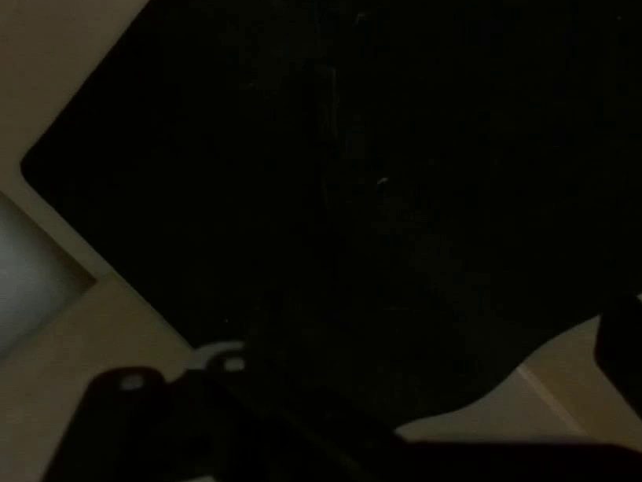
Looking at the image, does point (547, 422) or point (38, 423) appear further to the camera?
point (547, 422)

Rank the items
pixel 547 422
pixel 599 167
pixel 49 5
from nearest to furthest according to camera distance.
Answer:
pixel 599 167 < pixel 49 5 < pixel 547 422

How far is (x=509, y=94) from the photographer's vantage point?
40.1cm

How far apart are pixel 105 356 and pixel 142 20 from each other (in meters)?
0.277

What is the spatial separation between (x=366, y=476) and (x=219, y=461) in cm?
4.7

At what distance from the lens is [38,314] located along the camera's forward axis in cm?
53.3

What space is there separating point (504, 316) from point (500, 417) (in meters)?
0.106

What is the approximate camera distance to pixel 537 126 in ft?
1.329

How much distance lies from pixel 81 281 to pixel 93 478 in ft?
1.681

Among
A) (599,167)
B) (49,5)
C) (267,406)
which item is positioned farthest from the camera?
(49,5)

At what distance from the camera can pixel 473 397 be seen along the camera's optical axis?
1.667 ft

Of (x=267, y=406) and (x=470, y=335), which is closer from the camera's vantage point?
(x=267, y=406)

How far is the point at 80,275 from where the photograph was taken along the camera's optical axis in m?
0.559

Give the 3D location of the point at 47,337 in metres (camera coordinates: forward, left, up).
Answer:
(0.477, 0.222, -0.079)

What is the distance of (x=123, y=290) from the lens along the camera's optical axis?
551 millimetres

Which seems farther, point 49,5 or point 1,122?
point 1,122

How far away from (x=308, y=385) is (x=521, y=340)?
19.8cm

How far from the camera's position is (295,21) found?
1.367ft

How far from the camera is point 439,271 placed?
1.539 feet

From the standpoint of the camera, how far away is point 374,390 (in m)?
0.528

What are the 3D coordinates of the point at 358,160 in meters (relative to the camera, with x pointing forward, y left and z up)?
(0.448, -0.030, 0.063)

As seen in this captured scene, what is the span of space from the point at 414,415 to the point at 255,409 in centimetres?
46.0

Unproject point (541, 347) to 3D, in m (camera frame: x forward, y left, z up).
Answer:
(0.480, -0.186, -0.090)
